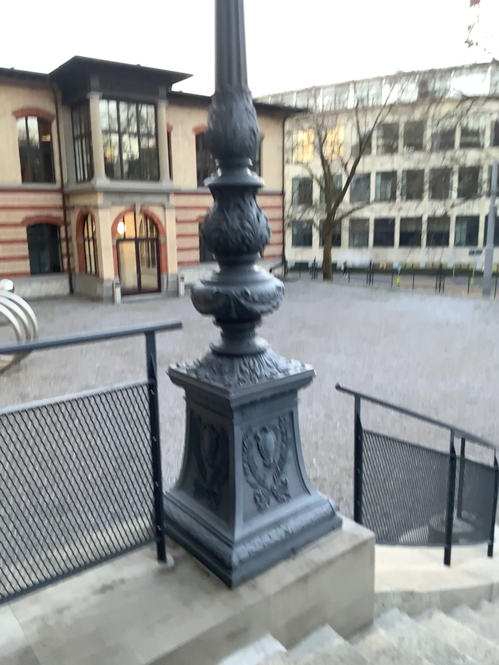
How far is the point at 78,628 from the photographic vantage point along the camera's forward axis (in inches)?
75.9

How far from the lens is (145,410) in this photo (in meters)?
2.14

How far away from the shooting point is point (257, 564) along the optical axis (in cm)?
222

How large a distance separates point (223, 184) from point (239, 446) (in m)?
1.05

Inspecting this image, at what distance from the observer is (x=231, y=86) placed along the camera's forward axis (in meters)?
2.08

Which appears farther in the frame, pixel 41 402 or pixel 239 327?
pixel 239 327

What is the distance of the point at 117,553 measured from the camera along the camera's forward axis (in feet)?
7.52

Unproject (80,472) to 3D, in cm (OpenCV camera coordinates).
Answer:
(-61, 54, 202)

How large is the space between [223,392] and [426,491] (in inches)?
75.1

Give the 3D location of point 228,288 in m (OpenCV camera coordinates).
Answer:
(-0.08, -0.14, 2.15)

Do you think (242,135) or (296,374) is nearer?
(242,135)

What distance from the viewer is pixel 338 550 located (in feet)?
7.67

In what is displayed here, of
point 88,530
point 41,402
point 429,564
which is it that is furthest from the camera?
point 429,564

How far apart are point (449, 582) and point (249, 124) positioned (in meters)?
2.92

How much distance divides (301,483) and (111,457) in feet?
2.86

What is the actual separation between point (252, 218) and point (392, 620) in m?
2.05

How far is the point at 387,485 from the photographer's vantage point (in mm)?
3119

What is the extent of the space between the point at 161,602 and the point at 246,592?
1.07 ft

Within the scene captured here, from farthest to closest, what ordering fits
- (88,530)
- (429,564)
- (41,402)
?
(429,564)
(88,530)
(41,402)

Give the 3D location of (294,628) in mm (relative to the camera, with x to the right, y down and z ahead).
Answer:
(184, 1236, 2240)

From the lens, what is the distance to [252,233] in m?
2.13

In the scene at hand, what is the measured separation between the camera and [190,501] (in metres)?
2.39
